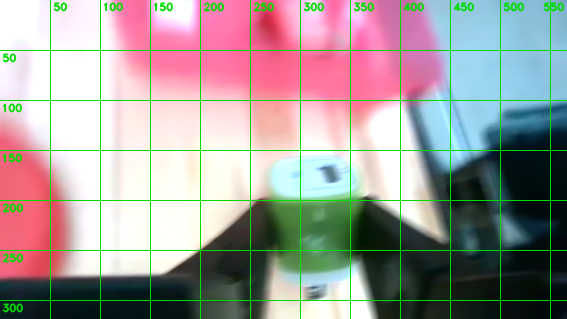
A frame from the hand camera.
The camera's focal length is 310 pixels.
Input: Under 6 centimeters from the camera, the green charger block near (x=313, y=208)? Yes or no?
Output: no
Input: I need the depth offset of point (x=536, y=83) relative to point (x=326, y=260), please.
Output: ~224.2 centimeters
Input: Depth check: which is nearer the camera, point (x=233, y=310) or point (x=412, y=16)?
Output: point (x=233, y=310)
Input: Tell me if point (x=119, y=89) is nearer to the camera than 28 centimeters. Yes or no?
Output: yes
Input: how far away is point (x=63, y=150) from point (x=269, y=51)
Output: ~16.7 centimeters
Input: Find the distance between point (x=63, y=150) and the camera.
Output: ~18.0 centimeters
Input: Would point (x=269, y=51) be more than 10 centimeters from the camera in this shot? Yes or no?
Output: yes
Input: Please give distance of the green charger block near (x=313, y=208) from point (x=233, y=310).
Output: ~4.1 centimeters
